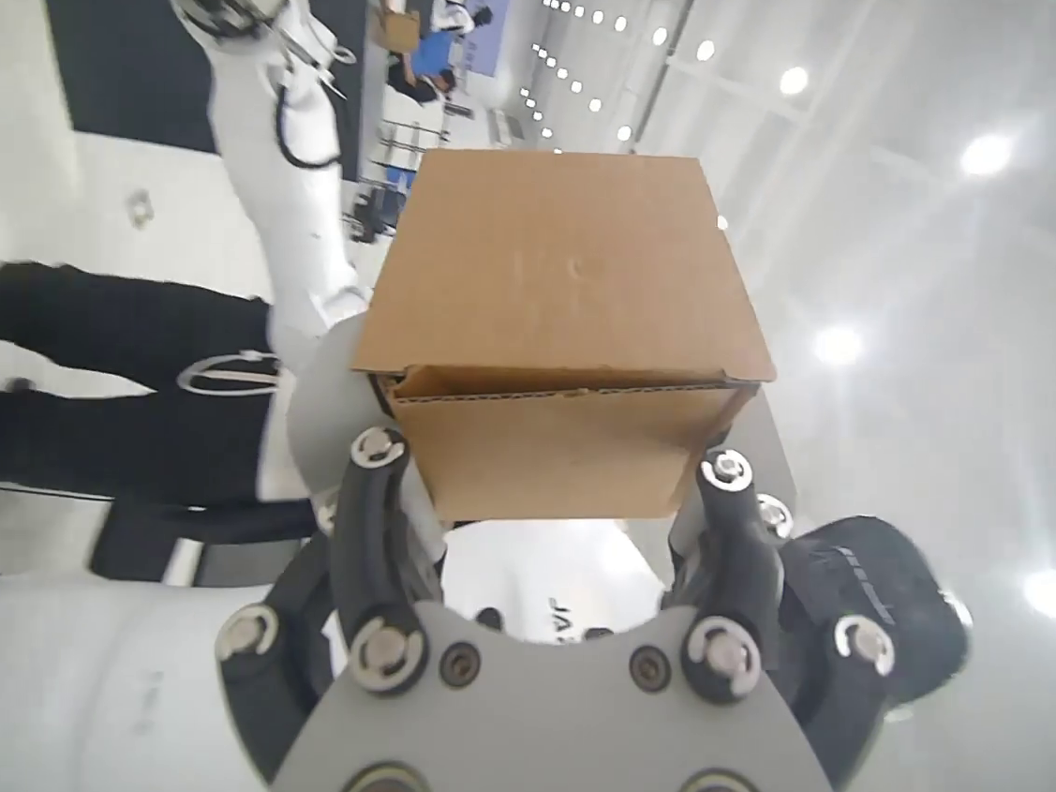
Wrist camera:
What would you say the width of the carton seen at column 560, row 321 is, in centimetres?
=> 8.5 centimetres
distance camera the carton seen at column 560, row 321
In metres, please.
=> 0.095 metres
